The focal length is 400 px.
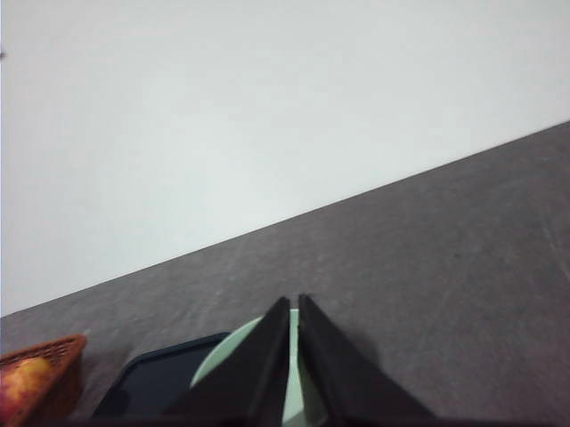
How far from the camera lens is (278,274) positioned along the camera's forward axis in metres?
0.593

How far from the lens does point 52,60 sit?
710 millimetres

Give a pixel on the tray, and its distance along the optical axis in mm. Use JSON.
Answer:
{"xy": [152, 383], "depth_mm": 467}

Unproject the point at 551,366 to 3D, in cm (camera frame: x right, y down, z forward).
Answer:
(18.9, 11.3, 29.4)

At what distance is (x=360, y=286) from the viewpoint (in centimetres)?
48.4

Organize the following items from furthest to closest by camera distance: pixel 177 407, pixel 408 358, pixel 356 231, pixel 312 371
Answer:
pixel 356 231 > pixel 408 358 > pixel 312 371 > pixel 177 407

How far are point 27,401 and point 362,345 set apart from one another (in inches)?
13.79

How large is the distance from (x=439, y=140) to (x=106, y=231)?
2.213ft

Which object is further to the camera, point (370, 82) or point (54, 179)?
point (54, 179)

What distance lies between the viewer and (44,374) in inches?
18.62

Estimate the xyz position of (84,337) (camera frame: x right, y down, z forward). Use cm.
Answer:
(-26.7, 16.1, 51.9)

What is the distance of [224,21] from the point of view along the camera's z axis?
0.660 meters

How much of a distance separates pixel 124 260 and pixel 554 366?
2.583ft

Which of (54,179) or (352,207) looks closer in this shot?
(352,207)

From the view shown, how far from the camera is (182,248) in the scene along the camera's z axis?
83.5cm

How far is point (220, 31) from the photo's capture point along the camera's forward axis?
66.6 cm

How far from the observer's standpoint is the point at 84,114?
0.743 metres

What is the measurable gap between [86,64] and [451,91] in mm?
627

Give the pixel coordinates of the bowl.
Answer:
(216, 355)
